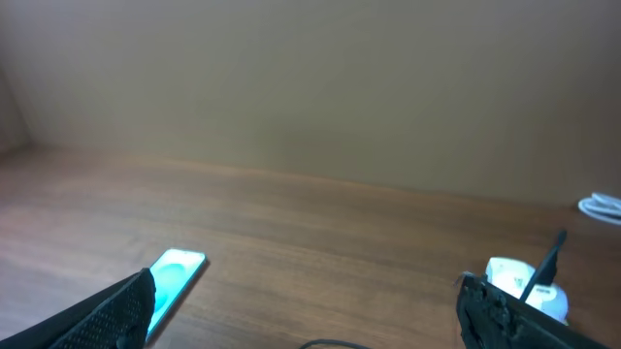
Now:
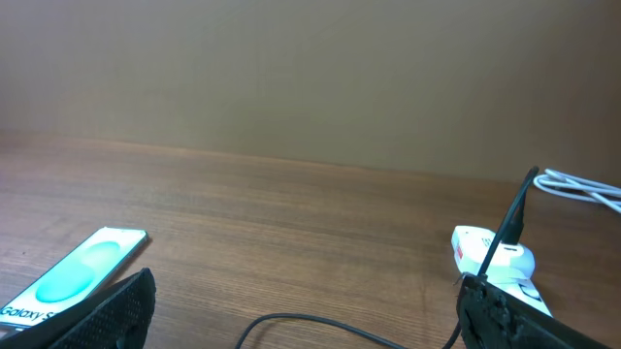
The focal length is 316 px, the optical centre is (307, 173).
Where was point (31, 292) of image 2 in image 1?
hidden
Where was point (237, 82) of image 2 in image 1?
[280, 108]
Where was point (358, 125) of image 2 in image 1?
[395, 148]
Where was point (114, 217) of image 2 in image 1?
[176, 238]
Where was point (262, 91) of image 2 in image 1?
[303, 116]
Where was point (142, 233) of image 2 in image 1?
[201, 255]
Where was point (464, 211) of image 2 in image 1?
[500, 239]
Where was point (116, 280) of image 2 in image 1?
[184, 301]
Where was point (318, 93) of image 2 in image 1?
[357, 118]
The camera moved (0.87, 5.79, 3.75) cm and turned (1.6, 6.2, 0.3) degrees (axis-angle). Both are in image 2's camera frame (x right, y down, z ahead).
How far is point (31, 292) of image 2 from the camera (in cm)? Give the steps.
Same point in image 1: hidden, so can't triangulate
Estimated depth ~ 30.9 cm
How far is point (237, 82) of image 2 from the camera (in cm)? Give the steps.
Same point in image 1: (280, 108)
Lens distortion: small
Without the rotation = (280, 108) rotated by (-1.6, -6.2, -0.3) degrees = (245, 116)
Parallax in y = 116 - 82 = 34 px
Pixels from centre = 116 - 173 = -57 px
Depth = (focal length * move down - pixels from centre * move ahead) / parallax = (316 * 5.79 - (-57) * 3.75) / 34 = (1829.64 - (-213.75)) / 34 = 2043.39 / 34 = 60.1 cm
